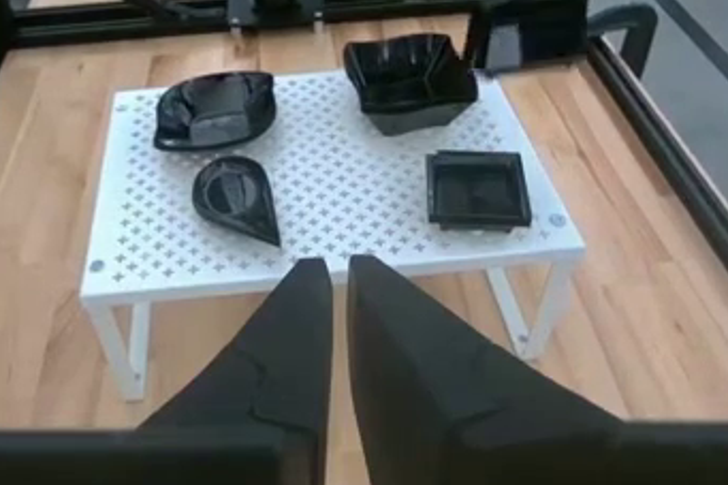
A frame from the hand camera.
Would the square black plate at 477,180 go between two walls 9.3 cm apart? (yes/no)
Yes.
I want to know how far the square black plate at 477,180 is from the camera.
45.9 cm.
